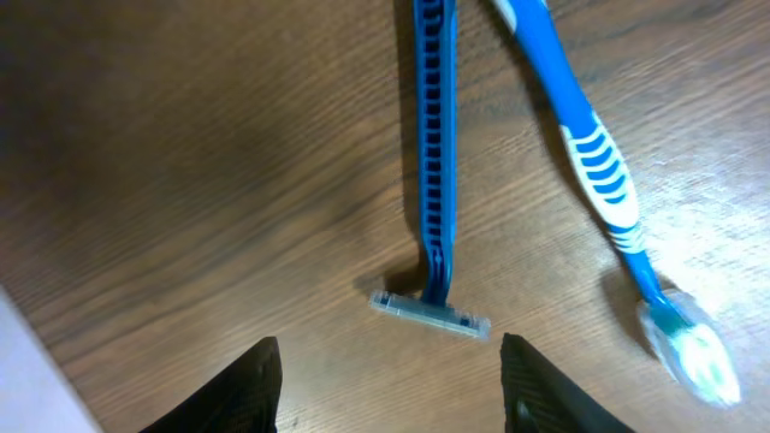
Q: Tell me the sideways distance I'd have to cover to line up with the blue toothbrush located at (686, 342). (in cm) Leave out the unit. Use signs: + is left.
A: -9.9
